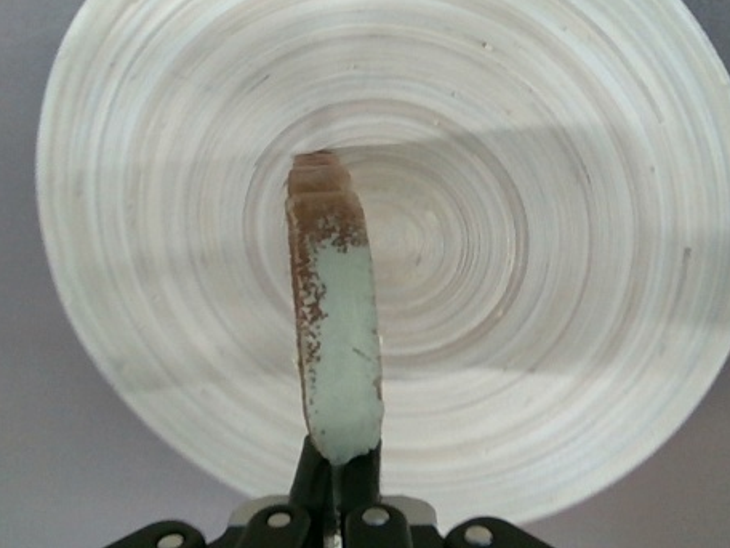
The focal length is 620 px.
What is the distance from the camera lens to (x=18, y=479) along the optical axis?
0.44 m

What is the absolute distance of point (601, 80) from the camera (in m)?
0.22

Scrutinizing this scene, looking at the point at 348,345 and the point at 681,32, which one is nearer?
the point at 348,345

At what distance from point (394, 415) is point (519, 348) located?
0.248 feet

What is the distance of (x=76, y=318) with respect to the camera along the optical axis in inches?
12.08

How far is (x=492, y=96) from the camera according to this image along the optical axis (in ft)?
0.80

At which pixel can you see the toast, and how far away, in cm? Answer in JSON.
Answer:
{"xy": [333, 322], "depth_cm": 16.0}

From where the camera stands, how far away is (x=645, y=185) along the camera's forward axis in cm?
23.8

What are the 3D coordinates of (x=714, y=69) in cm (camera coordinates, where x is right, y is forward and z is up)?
(11.8, 20.2, 6.9)

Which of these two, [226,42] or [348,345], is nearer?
[348,345]

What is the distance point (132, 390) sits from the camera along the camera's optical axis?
1.064 feet

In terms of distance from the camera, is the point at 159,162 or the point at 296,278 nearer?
the point at 296,278

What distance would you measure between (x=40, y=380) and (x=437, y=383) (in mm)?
254

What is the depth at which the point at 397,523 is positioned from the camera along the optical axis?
118 mm

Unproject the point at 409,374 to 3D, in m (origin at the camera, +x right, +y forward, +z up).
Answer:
(0.022, 0.316, -0.050)

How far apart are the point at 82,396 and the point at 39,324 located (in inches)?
2.10

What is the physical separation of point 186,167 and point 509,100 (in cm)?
14.7

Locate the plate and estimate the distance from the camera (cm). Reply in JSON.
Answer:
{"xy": [540, 112], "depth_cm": 24.2}

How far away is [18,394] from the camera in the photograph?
1.328 ft
